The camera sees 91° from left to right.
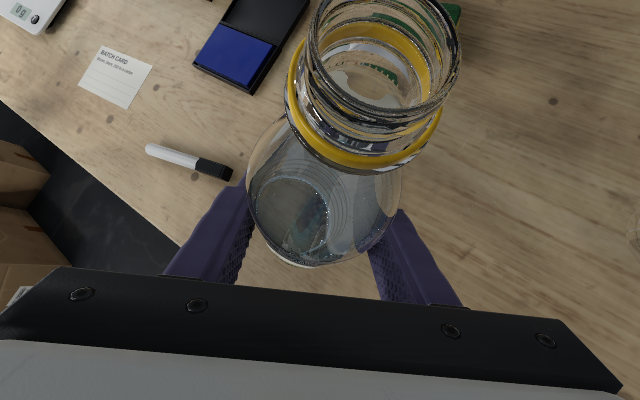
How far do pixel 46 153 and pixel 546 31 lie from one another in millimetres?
2399

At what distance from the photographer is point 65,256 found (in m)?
1.626

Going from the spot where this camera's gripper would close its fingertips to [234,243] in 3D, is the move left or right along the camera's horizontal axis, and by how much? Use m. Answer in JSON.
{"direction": "left", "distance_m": 0.027}

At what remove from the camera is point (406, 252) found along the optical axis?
12.4cm

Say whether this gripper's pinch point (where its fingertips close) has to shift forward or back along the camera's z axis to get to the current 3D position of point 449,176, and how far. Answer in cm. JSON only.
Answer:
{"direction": "forward", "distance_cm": 10.5}

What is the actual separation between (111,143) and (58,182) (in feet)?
5.769

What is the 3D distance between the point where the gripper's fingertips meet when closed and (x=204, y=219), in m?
0.095

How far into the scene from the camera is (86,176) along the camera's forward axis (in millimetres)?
1716

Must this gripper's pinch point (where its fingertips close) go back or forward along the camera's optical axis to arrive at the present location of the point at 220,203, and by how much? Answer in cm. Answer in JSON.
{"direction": "back", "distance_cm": 6.9}

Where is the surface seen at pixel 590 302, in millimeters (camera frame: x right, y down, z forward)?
(224, 85, 259)

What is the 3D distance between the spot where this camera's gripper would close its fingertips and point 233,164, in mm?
210

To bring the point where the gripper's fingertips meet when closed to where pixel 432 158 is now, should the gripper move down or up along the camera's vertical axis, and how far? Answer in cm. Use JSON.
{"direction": "up", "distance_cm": 3.4}

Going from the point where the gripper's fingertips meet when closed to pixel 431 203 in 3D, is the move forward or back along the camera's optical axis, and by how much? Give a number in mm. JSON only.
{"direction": "forward", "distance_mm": 104}

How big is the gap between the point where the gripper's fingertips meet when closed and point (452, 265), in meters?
0.170

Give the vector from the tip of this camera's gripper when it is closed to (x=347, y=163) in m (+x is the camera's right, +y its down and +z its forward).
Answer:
(0.010, 0.002, -0.150)

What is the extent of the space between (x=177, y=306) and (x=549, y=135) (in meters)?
0.348

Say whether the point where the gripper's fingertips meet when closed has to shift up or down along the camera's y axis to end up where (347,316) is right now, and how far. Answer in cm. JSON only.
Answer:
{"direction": "down", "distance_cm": 3.6}

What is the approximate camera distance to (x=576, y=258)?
0.269 metres

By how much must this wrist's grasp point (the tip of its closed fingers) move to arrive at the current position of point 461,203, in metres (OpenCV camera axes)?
(0.142, 0.012, 0.096)

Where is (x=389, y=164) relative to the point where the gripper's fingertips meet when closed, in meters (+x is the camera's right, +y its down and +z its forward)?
(0.018, 0.002, -0.150)
